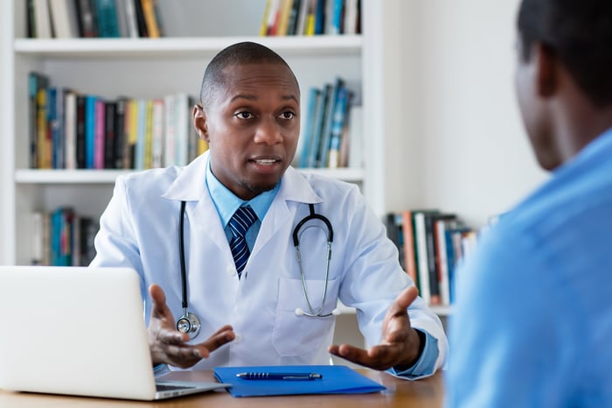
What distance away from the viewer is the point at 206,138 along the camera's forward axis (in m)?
1.89

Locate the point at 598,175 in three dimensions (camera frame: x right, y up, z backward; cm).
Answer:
(20, 2, -55)

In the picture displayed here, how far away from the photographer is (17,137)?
8.75 feet

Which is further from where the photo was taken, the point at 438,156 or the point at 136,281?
the point at 438,156

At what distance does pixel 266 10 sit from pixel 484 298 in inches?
89.7

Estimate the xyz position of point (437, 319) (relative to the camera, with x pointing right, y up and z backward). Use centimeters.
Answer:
(26, -23, -156)

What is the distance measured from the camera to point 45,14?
2744 millimetres

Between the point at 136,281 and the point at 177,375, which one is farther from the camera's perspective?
the point at 177,375

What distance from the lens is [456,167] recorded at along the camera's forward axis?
2.79 m

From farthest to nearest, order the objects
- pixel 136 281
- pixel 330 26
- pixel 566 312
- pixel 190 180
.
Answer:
pixel 330 26
pixel 190 180
pixel 136 281
pixel 566 312

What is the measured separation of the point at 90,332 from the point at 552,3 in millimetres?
845

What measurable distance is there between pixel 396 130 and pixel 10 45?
1358 mm

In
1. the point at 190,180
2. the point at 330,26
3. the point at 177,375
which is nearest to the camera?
the point at 177,375

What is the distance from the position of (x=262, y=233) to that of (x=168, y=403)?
1.89 feet

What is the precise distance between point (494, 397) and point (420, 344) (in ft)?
2.82

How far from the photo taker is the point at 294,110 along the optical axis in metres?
1.74

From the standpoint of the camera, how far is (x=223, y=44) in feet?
8.69

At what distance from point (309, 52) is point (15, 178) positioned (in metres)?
1.09

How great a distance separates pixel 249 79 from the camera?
1.72m

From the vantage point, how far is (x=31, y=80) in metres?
2.76

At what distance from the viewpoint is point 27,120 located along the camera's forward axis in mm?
2736

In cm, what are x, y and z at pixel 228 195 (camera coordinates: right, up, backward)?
(-17, 2, -178)
